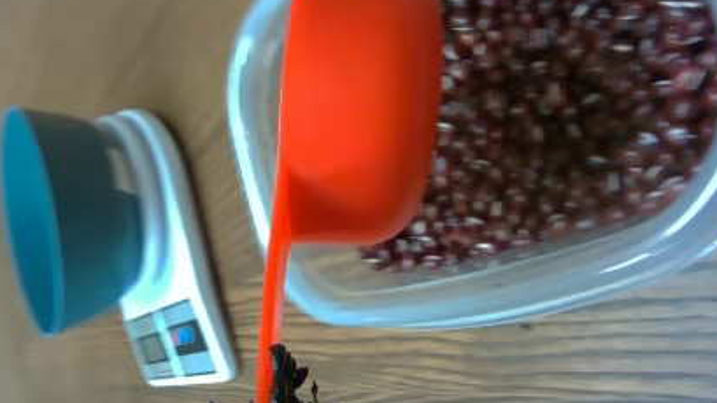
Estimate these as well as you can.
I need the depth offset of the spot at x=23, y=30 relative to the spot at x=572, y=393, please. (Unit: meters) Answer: About 0.481 m.
